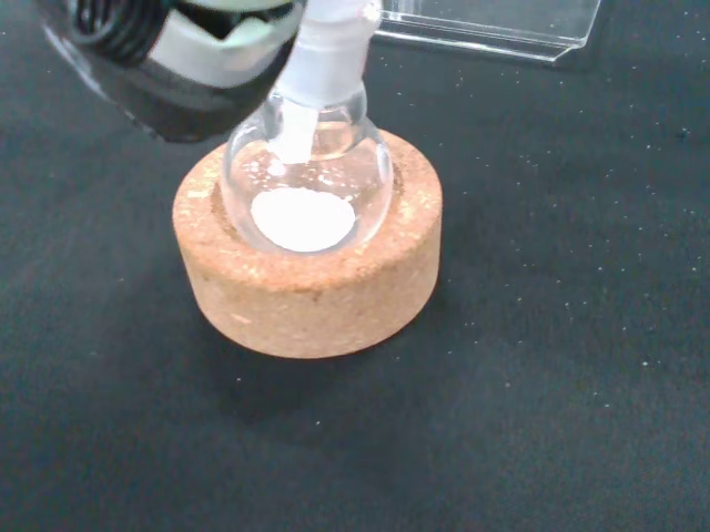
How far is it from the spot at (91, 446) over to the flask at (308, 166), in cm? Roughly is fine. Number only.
9
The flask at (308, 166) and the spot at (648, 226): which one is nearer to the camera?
flask at (308, 166)
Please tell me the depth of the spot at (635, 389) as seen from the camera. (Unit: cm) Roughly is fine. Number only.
18
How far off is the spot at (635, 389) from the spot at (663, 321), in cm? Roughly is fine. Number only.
3
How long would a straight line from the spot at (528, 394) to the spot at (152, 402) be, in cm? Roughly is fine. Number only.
10
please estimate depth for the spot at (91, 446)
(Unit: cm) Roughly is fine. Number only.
18
